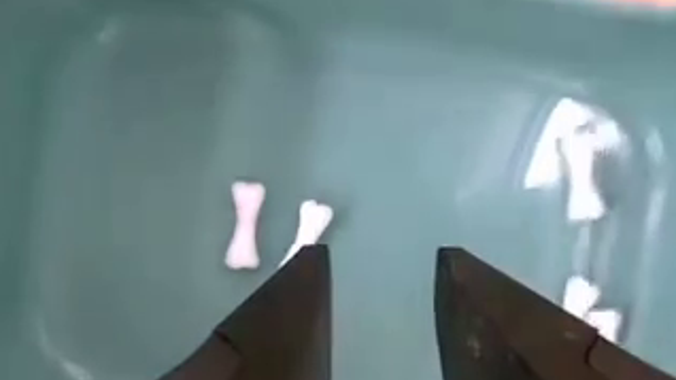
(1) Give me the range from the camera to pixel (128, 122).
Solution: I'd estimate 7.9 in.
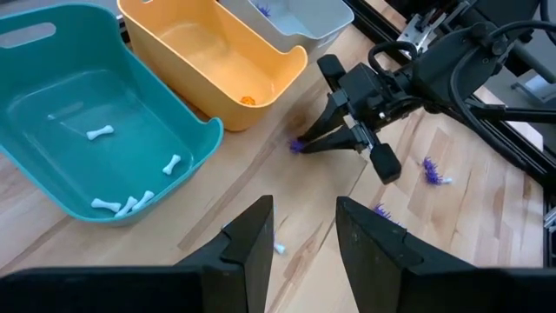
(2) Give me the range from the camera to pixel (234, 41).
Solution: I'd estimate 16.2 in.
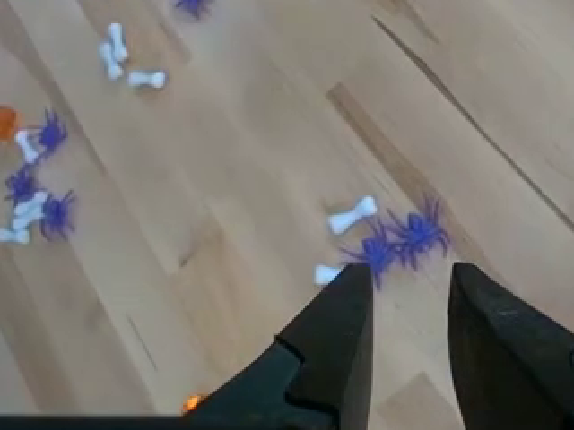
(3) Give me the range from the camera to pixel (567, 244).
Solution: I'd estimate 8.9 in.
